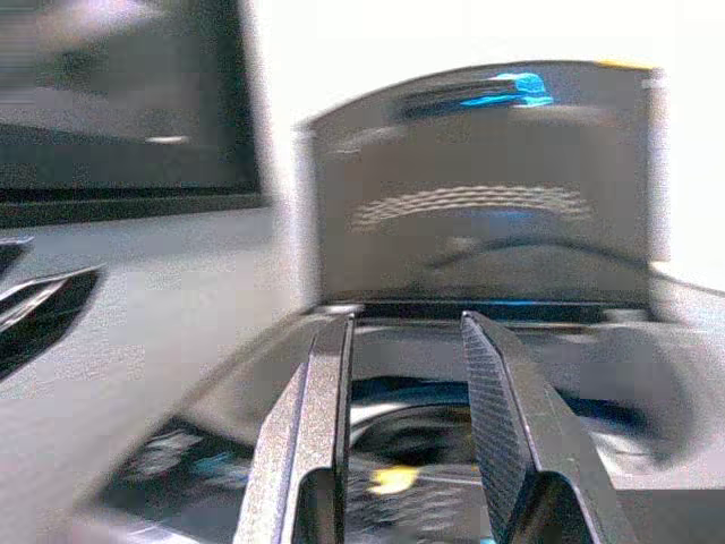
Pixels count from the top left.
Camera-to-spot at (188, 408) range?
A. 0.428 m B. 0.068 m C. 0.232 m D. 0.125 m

A

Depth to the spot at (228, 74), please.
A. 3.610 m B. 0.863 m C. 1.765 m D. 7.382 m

B

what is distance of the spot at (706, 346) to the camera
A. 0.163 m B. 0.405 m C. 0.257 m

B

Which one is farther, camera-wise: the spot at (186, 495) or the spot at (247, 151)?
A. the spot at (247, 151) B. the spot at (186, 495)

A

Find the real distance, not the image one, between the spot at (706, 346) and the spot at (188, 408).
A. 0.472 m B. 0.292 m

A

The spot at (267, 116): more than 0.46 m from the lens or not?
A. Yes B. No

A

